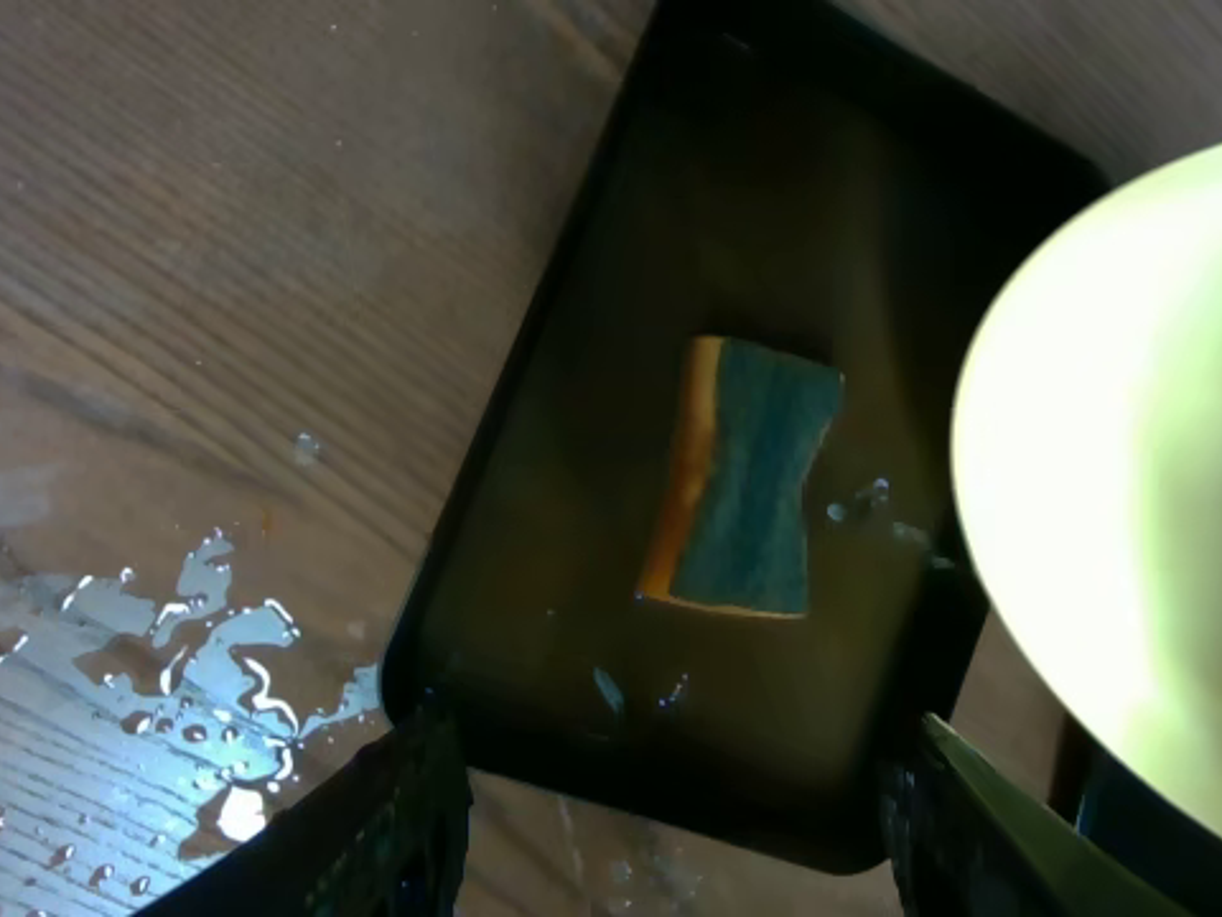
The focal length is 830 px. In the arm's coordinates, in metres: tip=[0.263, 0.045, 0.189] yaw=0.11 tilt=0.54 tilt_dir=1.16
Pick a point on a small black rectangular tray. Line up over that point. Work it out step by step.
Small black rectangular tray: pixel (818, 202)
Going straight down, the gripper lands at: (509, 561)
Error right in the picture ≈ 0.112 m
Error up in the picture ≈ 0.133 m
Picture right, in the arm's axes = (cos(yaw), sin(yaw)) = (cos(0.11), sin(0.11)) = (0.994, 0.110)
Picture up, in the arm's axes = (-sin(yaw), cos(yaw)) = (-0.110, 0.994)
Move = error right * picture right + error up * picture up = 0.112 * (0.994, 0.110) + 0.133 * (-0.110, 0.994) = (0.097, 0.145) m
Goal = tip + move = (0.263, 0.045) + (0.097, 0.145) = (0.360, 0.190) m
Distance to move = sqrt(0.097^2 + 0.145^2) = 0.174 m
Lined up before the move (within 0.02 m)? 0.174 >= 0.02, so no
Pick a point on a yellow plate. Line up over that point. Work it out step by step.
Yellow plate: pixel (1220, 419)
Going straight down, the gripper lands at: (509, 561)
Error right in the picture ≈ 0.149 m
Error up in the picture ≈ 0.046 m
Picture right, in the arm's axes = (cos(yaw), sin(yaw)) = (cos(0.11), sin(0.11)) = (0.994, 0.110)
Picture up, in the arm's axes = (-sin(yaw), cos(yaw)) = (-0.110, 0.994)
Move = error right * picture right + error up * picture up = 0.149 * (0.994, 0.110) + 0.046 * (-0.110, 0.994) = (0.143, 0.062) m
Goal = tip + move = (0.263, 0.045) + (0.143, 0.062) = (0.406, 0.107) m
Distance to move = sqrt(0.143^2 + 0.062^2) = 0.156 m
Lined up before the move (within 0.02 m)? 0.156 >= 0.02, so no
